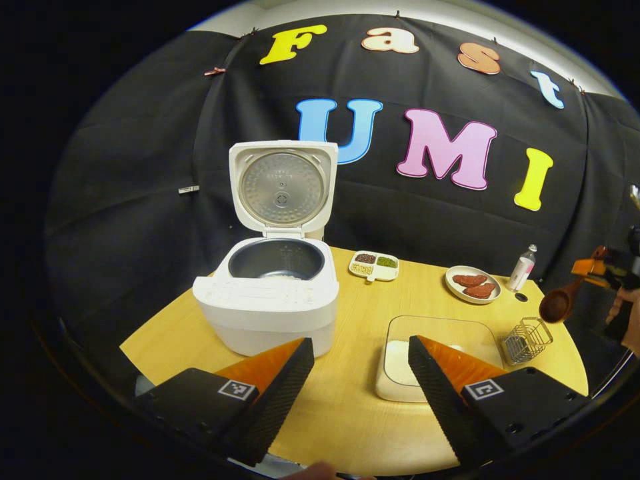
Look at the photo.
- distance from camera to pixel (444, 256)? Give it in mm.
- 726mm.
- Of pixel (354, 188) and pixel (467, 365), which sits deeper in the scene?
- Pixel (354, 188).
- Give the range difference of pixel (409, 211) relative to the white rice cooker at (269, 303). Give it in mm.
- 458mm.
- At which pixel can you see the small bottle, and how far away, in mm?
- (521, 268), 461mm
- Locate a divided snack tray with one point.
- (374, 265)
